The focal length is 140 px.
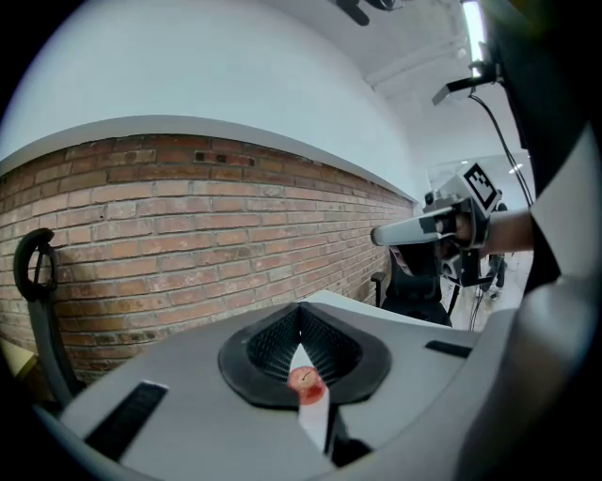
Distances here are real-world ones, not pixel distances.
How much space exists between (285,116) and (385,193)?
129.5cm

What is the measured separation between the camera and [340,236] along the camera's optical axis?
81.1 centimetres

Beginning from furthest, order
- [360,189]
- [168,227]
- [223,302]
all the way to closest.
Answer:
[360,189]
[223,302]
[168,227]

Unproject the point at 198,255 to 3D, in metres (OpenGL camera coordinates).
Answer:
(-0.320, -0.050, -0.386)

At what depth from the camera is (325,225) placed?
0.737 meters

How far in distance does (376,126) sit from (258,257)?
1444 millimetres

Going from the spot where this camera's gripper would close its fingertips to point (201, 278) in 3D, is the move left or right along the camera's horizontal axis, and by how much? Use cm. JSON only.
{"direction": "left", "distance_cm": 32.2}

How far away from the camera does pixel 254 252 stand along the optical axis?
1.651ft

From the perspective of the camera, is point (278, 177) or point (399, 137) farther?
point (399, 137)

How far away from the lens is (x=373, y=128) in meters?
0.931

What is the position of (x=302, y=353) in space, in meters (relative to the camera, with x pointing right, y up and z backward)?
(0.005, -0.312, -0.325)

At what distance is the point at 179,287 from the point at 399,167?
6.665ft

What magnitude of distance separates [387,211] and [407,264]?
1401 millimetres

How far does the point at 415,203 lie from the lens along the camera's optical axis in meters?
2.320

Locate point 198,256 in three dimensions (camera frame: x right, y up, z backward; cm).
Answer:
(-31.8, -5.6, -38.8)

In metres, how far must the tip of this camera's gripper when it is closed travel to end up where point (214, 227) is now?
0.430

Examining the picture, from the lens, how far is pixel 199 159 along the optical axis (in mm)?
373

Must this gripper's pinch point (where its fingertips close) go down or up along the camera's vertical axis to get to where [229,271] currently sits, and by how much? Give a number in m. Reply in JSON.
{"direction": "down", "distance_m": 0.055}

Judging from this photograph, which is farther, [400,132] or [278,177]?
[400,132]

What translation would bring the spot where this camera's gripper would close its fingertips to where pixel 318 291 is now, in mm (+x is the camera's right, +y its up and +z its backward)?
(83, -219, -594)

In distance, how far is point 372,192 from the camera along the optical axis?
1.115m

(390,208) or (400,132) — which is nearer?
(390,208)

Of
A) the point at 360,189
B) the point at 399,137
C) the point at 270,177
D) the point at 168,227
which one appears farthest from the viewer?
the point at 399,137

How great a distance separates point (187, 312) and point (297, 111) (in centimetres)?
82.8

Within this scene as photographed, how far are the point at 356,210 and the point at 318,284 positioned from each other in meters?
0.570

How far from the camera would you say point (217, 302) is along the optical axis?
1.369 ft

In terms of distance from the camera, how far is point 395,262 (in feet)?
3.755
